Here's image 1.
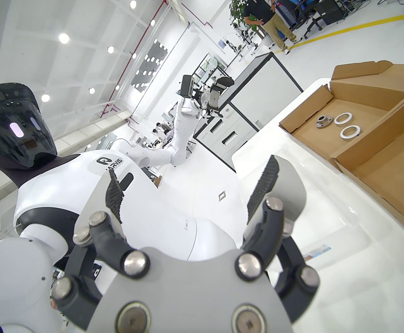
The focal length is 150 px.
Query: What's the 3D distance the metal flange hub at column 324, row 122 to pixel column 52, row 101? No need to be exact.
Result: 5.5 m
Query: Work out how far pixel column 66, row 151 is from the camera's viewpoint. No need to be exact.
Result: 4.4 m
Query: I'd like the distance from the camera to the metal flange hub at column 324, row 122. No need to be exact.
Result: 0.5 m
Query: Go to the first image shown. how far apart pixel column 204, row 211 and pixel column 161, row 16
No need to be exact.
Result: 6.3 m
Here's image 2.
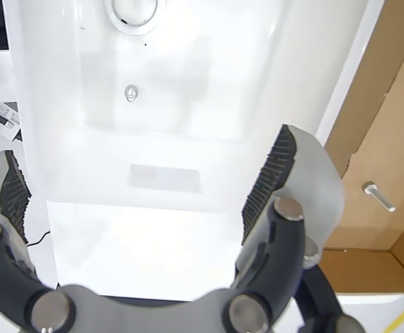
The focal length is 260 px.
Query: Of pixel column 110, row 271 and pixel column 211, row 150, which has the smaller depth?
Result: Pixel column 211, row 150
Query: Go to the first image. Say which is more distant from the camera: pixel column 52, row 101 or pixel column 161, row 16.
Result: Pixel column 161, row 16
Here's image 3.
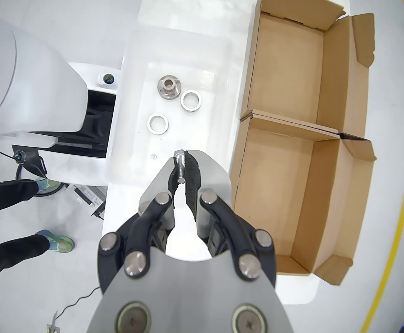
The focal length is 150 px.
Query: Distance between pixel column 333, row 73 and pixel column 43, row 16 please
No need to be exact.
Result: 1.9 m
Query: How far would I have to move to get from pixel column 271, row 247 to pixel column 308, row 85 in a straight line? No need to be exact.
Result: 0.5 m
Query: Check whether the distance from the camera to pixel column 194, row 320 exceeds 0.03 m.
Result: Yes
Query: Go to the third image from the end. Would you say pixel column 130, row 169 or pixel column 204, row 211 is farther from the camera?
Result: Pixel column 204, row 211
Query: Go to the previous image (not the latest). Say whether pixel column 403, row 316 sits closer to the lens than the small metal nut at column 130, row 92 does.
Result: No
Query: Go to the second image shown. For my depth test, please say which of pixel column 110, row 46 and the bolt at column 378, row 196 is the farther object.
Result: The bolt at column 378, row 196
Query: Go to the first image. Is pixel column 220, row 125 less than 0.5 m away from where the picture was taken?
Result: No
